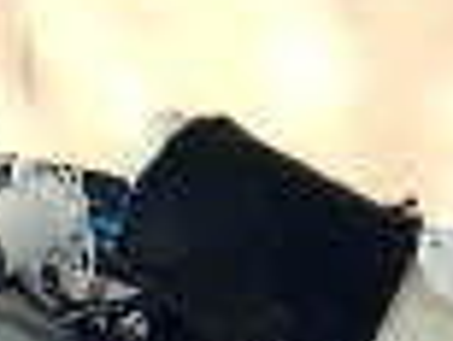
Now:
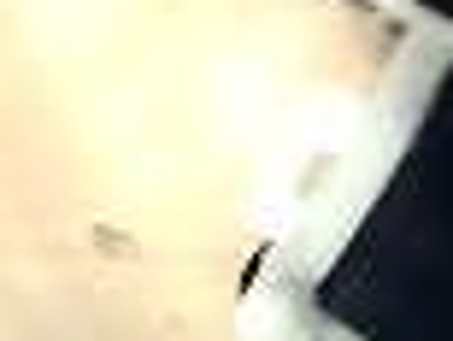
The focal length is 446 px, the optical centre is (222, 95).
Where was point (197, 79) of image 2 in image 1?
out of view
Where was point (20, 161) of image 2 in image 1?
out of view
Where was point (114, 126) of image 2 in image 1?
out of view
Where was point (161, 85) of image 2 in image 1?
out of view
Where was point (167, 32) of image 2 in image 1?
out of view
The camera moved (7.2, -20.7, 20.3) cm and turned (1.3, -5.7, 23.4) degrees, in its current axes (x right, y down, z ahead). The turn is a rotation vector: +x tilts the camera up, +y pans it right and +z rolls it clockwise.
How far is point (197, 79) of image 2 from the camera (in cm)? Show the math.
In image 1: out of view, so can't triangulate
Depth by eye ≈ 7.1 cm
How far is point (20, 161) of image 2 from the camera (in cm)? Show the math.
In image 1: out of view, so can't triangulate
Depth by eye ≈ 9.9 cm
